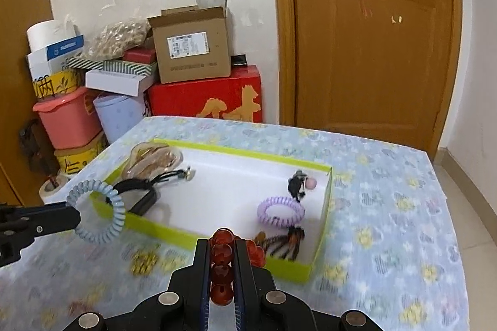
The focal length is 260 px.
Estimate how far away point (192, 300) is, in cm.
7.5
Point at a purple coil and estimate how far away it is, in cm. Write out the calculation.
Position in the image: (270, 220)
Edges: (257, 212), (305, 212)
Size in the image = 305 - 257 = 48 px
Physical size ≈ 5.4 cm
Depth = focal length × physical size / size in the image = 260 × 5.4 / 48 = 29.2 cm
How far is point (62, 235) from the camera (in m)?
0.298
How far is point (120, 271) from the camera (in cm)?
25.1
